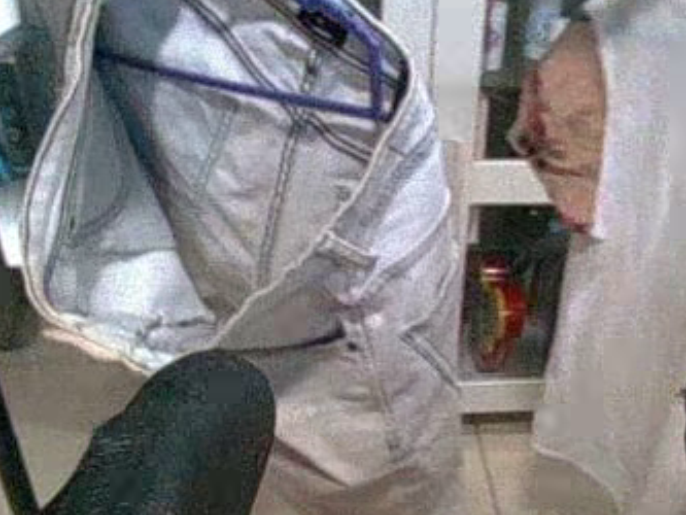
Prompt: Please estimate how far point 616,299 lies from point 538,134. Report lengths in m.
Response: 0.159 metres

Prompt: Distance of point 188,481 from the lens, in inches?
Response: 2.9 inches

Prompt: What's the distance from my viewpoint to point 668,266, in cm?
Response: 68.0 centimetres

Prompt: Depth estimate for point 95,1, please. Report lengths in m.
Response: 0.522 metres

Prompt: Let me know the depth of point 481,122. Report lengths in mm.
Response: 1009 millimetres

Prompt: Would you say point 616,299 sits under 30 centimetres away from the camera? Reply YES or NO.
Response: NO

